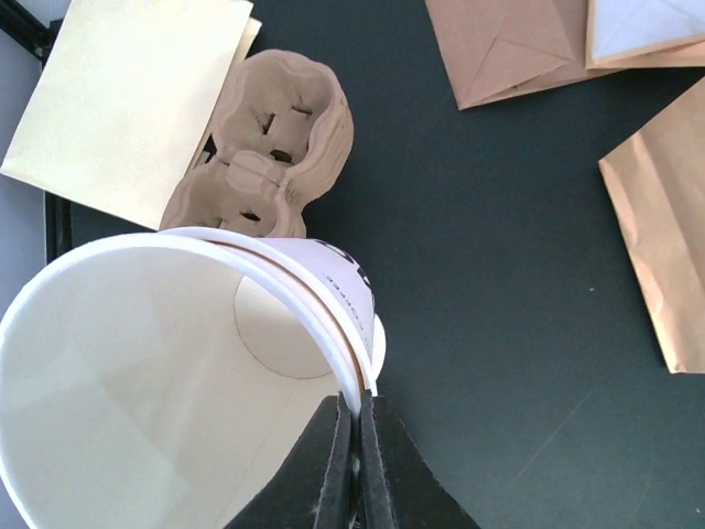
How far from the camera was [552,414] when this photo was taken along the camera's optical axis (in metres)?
0.392

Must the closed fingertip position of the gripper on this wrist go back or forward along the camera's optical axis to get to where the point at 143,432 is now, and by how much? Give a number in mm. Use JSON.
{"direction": "forward", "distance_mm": 34}

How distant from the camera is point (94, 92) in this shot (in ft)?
1.560

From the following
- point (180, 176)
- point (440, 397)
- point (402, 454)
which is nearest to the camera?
point (402, 454)

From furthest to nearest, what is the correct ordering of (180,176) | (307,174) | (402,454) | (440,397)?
(180,176)
(440,397)
(307,174)
(402,454)

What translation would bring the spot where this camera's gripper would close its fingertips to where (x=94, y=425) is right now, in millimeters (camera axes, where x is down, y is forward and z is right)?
(11, 22, -72)

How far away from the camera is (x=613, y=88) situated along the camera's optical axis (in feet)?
1.458

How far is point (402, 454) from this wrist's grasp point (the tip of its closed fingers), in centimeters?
3.3

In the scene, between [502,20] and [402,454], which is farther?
[502,20]

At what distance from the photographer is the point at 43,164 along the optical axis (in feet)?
1.540

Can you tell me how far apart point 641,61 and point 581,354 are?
297mm

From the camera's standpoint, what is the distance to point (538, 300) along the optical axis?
41.3 cm

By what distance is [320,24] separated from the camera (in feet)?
1.644

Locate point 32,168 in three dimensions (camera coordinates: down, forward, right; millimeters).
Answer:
(-110, 470, -356)

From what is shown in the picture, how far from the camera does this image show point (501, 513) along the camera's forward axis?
0.382 metres

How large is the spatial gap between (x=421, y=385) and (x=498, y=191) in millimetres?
209

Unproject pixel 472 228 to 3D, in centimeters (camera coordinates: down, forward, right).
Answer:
(-3.9, 43.4, 11.8)

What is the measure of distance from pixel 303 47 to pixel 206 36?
4.22 inches

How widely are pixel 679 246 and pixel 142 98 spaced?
1.752 ft

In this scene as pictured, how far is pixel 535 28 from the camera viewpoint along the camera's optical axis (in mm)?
430

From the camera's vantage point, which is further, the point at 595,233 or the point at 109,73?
the point at 109,73

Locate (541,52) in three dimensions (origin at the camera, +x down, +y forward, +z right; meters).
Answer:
(-0.214, 0.425, 0.186)

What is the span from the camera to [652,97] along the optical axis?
0.437 m

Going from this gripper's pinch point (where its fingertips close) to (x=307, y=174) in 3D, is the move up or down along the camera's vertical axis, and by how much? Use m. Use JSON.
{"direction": "up", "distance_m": 0.110}

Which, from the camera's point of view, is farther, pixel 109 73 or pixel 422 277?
pixel 109 73

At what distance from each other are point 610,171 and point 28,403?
0.462 metres

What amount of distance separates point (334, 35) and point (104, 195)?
0.312 metres
